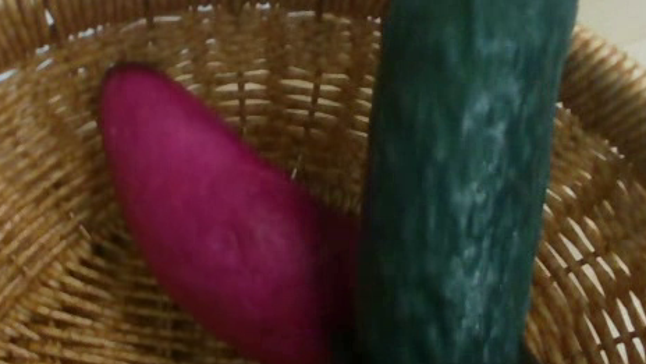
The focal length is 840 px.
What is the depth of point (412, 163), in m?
0.143
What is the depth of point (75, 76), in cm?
23.5
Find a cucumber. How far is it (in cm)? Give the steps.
Pixel: (482, 14)
Opposite edges: (368, 165), (545, 193)
Size in the image = √((545 - 368)² + (193 - 165)²) = 179 px
Actual size ≈ 3.1 cm
Distance = focal length × actual size / size in the image = 840 × 3.1 / 179 = 14.5 cm
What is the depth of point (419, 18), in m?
0.142
